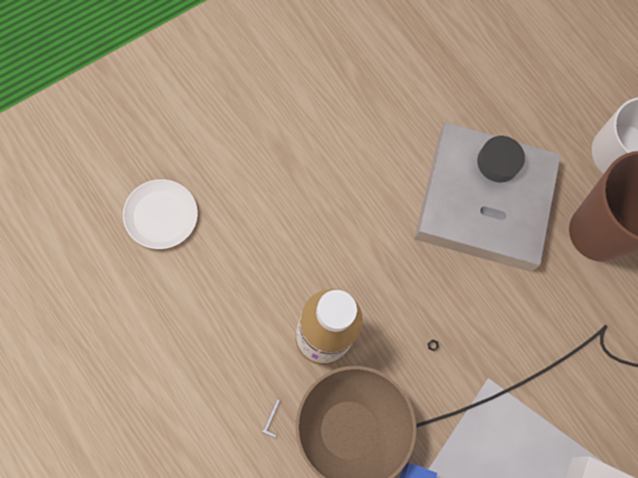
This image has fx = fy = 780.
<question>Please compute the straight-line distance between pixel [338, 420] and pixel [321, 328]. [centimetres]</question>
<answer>13</answer>
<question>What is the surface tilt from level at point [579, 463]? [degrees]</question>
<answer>90</answer>
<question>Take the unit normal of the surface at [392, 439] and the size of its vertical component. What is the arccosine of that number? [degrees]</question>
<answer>57</answer>
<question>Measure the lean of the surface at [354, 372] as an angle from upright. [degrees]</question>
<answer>13</answer>
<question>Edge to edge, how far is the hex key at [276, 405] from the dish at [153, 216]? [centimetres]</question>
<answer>17</answer>
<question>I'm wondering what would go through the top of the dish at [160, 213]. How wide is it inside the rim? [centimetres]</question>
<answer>7</answer>
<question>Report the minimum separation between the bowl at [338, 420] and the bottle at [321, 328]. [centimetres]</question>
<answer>1</answer>
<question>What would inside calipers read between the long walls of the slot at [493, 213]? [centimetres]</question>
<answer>1</answer>
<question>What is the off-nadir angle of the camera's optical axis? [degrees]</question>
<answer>18</answer>
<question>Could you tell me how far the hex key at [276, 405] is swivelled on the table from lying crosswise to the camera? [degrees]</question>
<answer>67</answer>
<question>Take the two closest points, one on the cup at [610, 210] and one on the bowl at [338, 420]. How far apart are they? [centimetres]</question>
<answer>23</answer>
